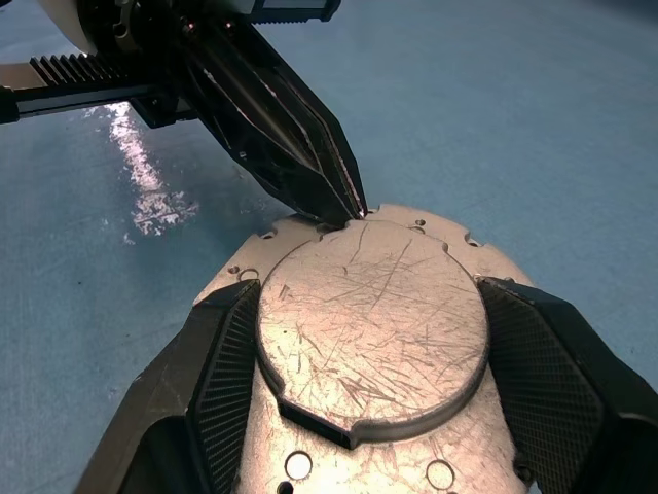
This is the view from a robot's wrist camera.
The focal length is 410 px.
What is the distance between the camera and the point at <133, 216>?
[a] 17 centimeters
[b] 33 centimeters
[a]
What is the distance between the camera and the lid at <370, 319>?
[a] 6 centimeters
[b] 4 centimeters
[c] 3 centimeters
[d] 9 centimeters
[d]
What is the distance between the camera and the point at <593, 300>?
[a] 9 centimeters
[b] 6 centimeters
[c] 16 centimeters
[c]
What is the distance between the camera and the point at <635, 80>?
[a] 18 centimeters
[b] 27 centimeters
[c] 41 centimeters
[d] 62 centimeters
[b]
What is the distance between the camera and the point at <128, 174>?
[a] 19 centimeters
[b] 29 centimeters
[a]
